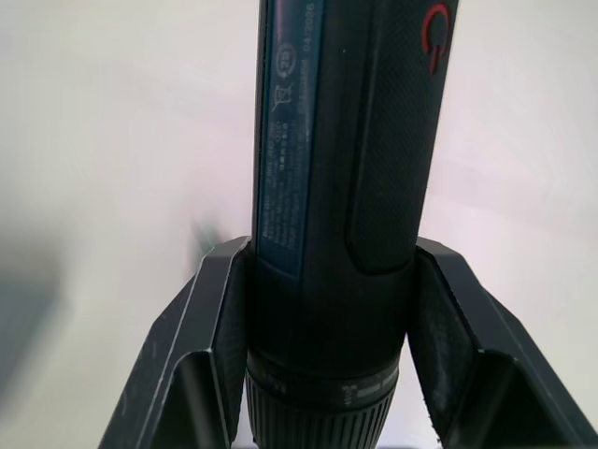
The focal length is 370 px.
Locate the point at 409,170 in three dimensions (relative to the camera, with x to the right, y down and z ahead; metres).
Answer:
(0.020, -0.009, 0.066)

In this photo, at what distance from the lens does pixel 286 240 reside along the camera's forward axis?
0.231 ft

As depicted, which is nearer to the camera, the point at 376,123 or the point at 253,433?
the point at 376,123

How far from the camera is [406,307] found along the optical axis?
0.258ft

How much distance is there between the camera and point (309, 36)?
2.36 inches

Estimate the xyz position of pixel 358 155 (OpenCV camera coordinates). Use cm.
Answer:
(1.0, -1.1, 6.2)

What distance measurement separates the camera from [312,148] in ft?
0.207

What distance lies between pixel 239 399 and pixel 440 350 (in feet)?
0.136

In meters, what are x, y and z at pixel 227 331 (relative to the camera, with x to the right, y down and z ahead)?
(-0.013, 0.019, 0.065)

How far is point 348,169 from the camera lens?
0.063 m

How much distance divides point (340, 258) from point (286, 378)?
0.101ft

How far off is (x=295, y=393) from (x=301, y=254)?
3.2 centimetres

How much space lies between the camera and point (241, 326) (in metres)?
0.075

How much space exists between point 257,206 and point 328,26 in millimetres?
36

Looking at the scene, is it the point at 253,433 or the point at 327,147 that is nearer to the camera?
the point at 327,147

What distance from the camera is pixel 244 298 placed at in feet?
0.255

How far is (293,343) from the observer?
7.5 cm

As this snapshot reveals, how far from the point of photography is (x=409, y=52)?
60 millimetres

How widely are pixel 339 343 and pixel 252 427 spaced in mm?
39

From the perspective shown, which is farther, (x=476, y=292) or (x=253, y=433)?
(x=253, y=433)
